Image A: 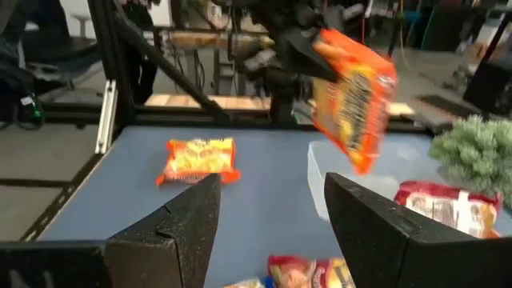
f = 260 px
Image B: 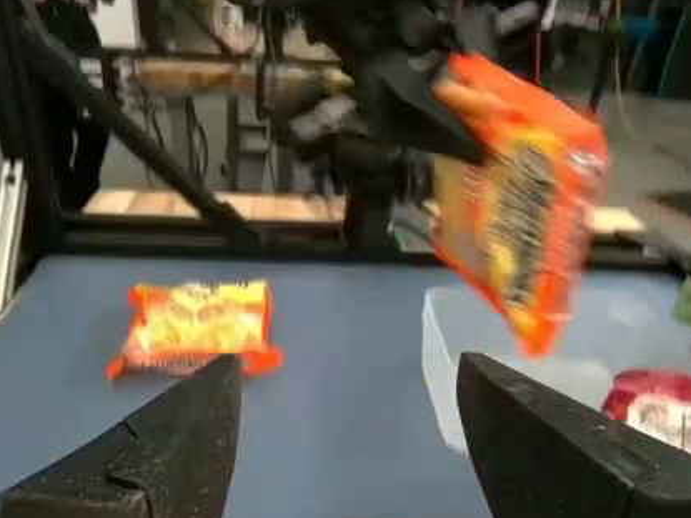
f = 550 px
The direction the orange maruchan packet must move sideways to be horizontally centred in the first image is left.
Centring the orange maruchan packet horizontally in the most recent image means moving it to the left.
